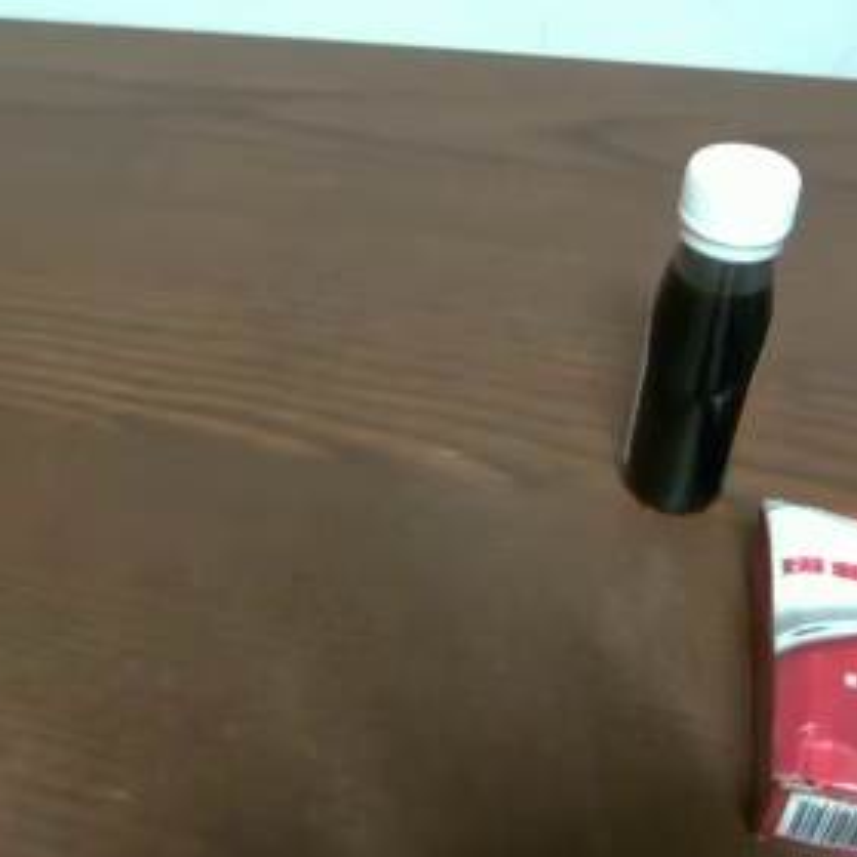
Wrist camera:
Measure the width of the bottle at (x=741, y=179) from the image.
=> Best guess: 3.1 centimetres.
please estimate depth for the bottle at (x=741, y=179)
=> It's about 25.3 centimetres away.
